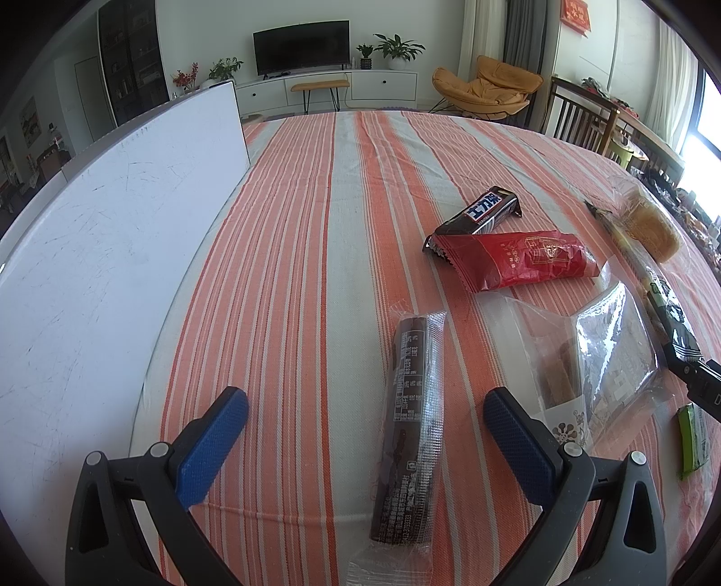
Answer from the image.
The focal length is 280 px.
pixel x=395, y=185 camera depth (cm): 21.0
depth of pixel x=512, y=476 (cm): 8.8
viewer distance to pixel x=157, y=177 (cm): 11.2
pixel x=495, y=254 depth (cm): 12.3
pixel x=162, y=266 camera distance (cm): 12.9
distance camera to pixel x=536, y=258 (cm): 12.7
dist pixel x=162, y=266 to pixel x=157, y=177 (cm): 5.3
